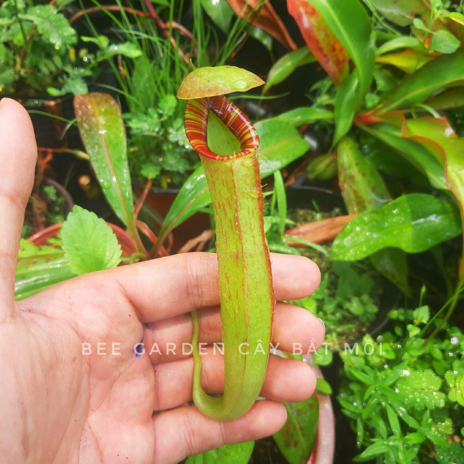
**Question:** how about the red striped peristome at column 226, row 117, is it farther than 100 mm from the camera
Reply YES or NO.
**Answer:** YES

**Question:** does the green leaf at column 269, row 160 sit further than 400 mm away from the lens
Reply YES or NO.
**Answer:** NO

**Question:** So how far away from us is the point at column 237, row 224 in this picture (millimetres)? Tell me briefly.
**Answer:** Close to 190 mm.

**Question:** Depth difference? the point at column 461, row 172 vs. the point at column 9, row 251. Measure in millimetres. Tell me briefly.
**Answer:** About 55 mm further away.

